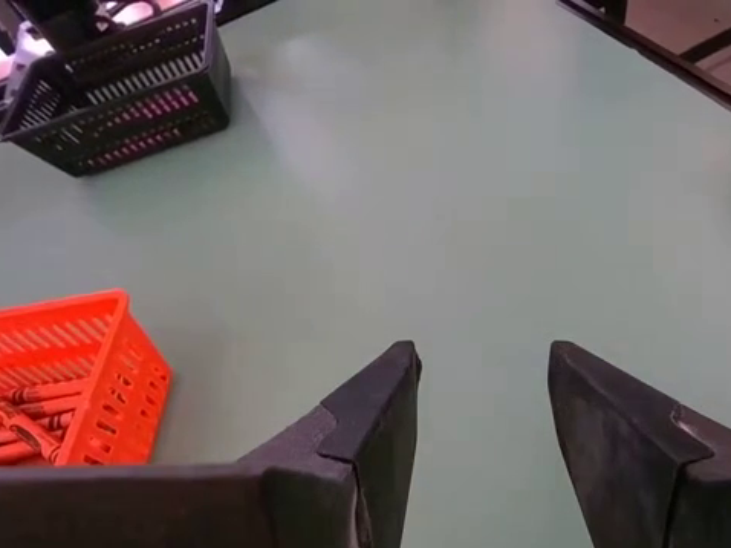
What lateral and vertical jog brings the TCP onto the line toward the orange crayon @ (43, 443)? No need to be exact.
About 8 inches to the left and 4 inches down.

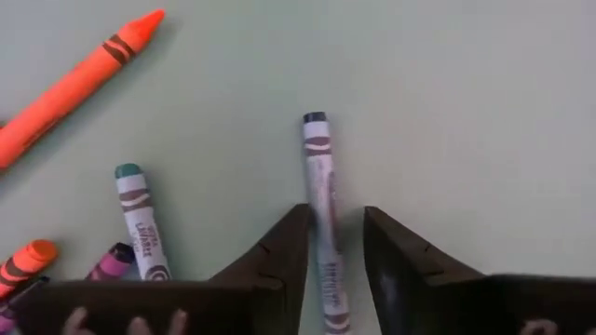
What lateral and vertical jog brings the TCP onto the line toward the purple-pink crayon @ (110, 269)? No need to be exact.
About 3 inches to the left and 0 inches down.

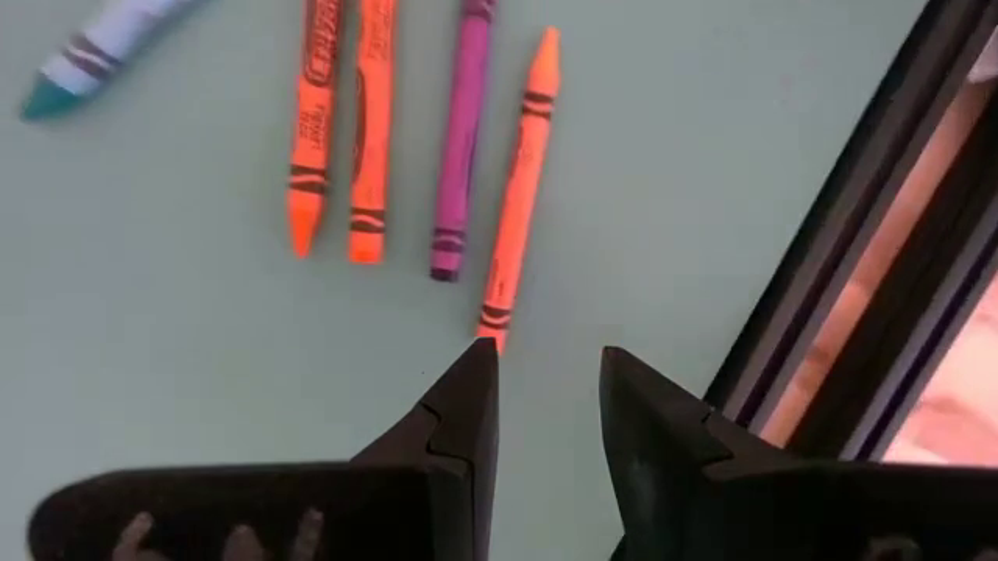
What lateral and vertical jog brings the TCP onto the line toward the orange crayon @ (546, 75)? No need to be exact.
About 0 inches to the left and 2 inches up.

